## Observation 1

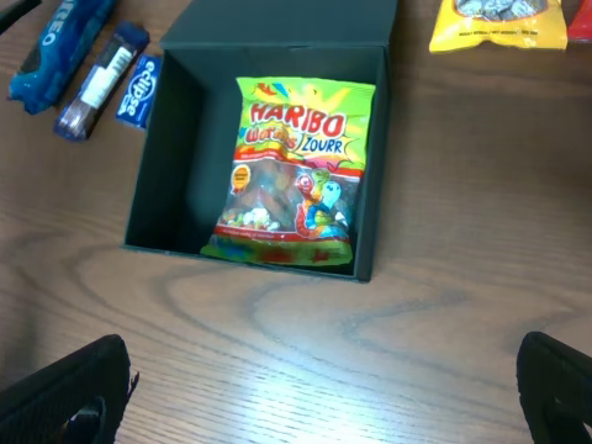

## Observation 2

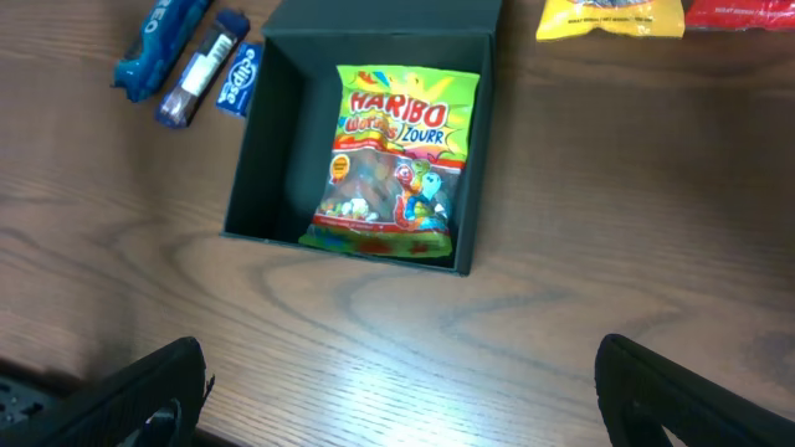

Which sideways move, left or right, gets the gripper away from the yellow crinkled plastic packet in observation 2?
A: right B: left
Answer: B
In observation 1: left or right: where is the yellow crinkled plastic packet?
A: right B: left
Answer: A
